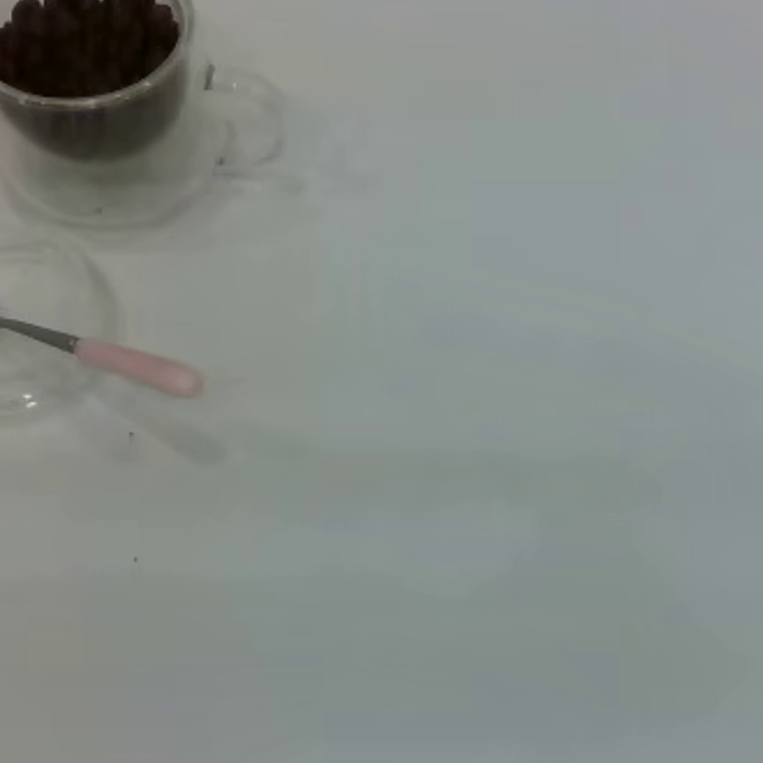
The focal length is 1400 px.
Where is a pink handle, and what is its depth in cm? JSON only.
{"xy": [130, 364], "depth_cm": 55.5}
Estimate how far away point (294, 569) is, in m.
0.516
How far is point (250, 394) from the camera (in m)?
0.553
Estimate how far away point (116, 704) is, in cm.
48.8
